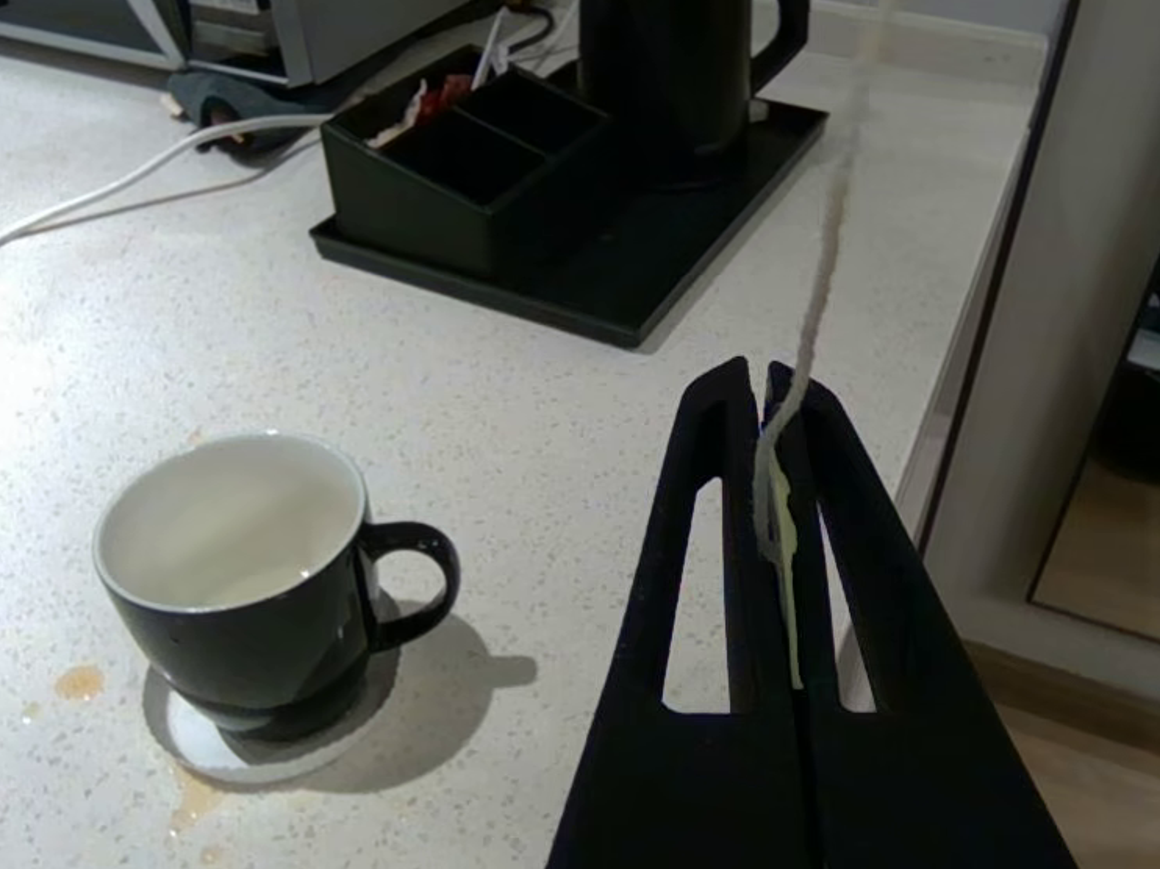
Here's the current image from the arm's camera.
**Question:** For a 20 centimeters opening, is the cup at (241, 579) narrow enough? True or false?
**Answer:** True.

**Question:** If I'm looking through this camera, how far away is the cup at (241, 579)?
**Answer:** 0.349 meters.

